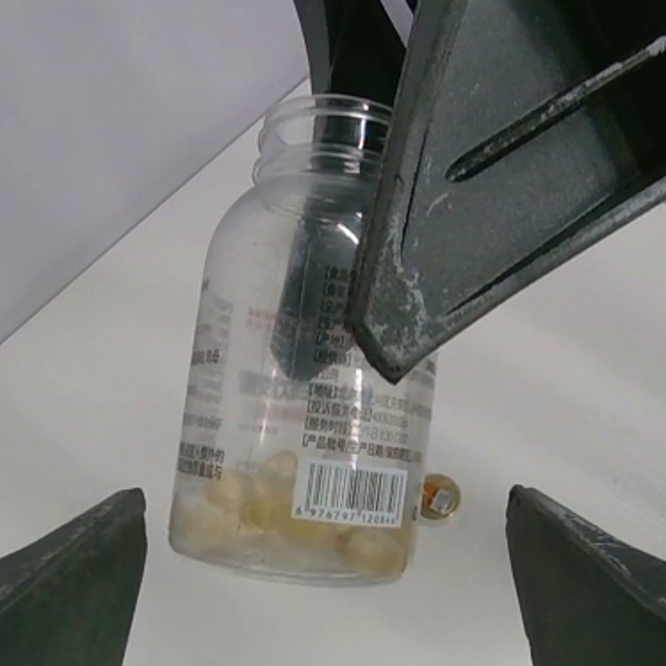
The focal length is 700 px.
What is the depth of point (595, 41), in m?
0.135
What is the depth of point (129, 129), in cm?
66.7
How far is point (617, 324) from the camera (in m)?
0.606
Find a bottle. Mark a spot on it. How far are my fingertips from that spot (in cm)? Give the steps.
Where the fingertips would meet: pixel (325, 499), depth ≈ 14.9 cm
Bottle: pixel (300, 476), depth ≈ 13.0 cm
Forward = object depth - fingertip depth = 13.0 - 14.9 = -1.9 cm
Right of the fingertips ≈ -0.5 cm
Down from the fingertips ≈ -0.7 cm
Distance = √(forward² + right² + down²) = √((-1.9)² + (-0.5)² + (-0.7)²) = 2.1 cm
